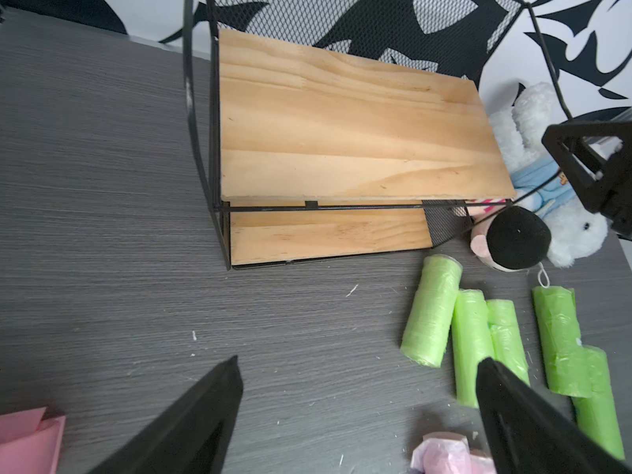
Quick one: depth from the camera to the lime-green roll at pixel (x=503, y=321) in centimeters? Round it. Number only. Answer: 38
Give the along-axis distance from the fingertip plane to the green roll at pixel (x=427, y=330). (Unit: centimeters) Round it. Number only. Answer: 18
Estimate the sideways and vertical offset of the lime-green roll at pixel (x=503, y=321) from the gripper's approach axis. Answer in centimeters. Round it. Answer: 21 right, 19 down
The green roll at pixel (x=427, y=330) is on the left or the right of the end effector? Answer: right
